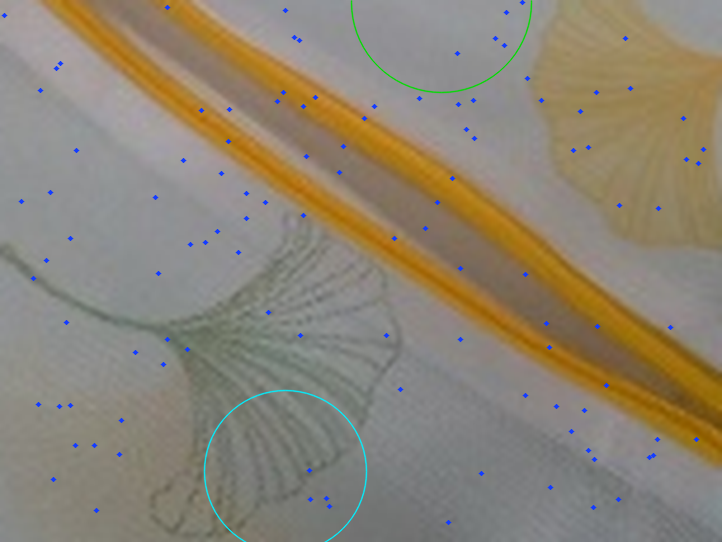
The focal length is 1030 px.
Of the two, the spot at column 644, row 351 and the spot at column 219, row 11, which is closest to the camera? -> spot at column 644, row 351
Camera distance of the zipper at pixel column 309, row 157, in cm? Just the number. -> 17.6
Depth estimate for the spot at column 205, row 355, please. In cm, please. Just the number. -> 16.5
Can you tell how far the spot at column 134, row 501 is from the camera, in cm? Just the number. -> 15.8
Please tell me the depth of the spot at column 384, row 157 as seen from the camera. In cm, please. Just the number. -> 17.2
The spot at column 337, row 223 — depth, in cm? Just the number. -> 17.1
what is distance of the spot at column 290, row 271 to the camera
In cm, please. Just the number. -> 16.9
